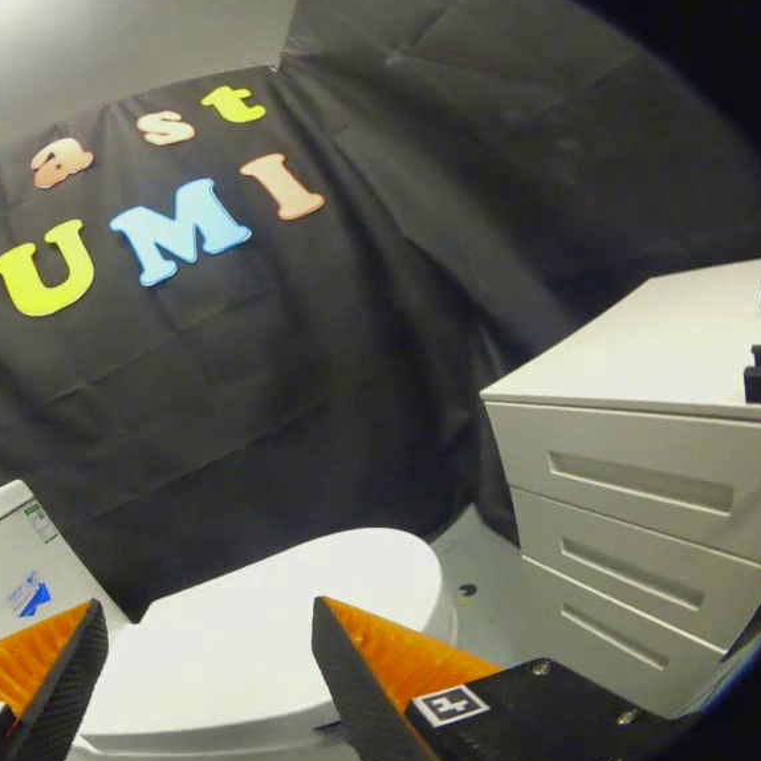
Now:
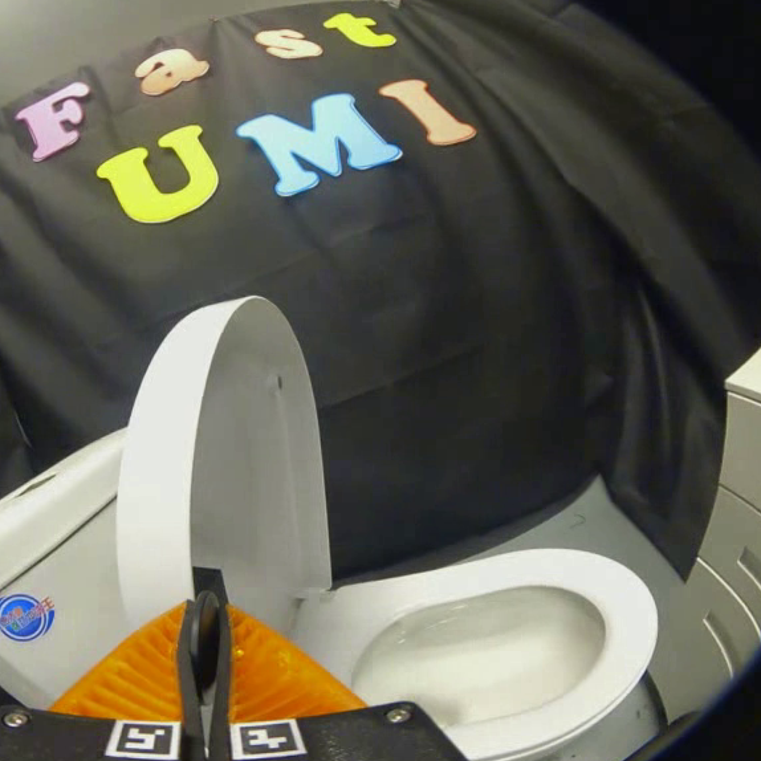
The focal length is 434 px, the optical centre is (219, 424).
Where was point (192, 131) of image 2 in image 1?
[74, 226]
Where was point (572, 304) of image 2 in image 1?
[419, 351]
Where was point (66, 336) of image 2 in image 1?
out of view
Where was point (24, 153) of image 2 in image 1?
out of view
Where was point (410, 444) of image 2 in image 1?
[273, 496]
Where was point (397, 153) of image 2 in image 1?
[246, 233]
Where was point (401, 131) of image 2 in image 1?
[253, 211]
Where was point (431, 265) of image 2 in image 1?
[277, 336]
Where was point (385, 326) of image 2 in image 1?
[237, 394]
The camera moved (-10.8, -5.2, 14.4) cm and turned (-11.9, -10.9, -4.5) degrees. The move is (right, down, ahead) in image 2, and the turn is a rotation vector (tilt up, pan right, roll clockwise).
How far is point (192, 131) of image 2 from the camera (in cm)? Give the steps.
In image 1: (74, 226)
Lens distortion: too large to triangulate
Depth by eye: about 91.9 cm
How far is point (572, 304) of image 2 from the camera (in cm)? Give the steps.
In image 1: (419, 351)
Lens distortion: too large to triangulate
Depth by eye: about 81.5 cm
